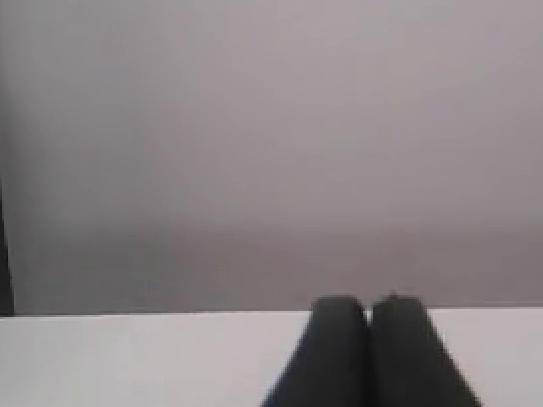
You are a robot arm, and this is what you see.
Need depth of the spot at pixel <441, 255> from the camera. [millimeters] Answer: 1174 millimeters
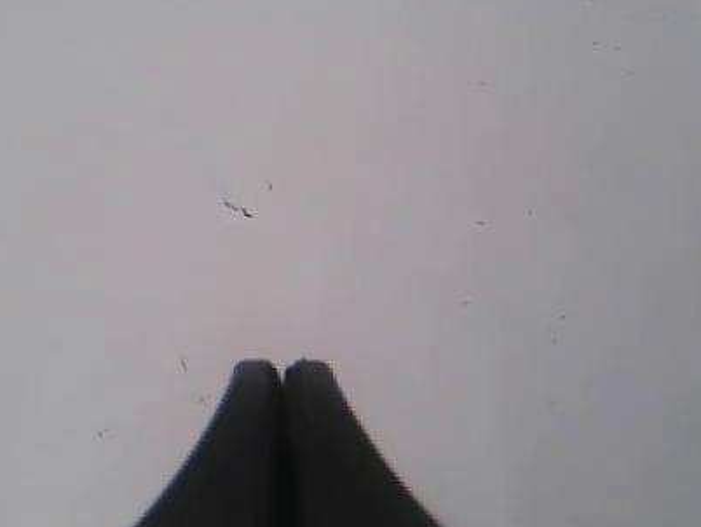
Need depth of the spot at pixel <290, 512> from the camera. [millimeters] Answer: 96 millimeters
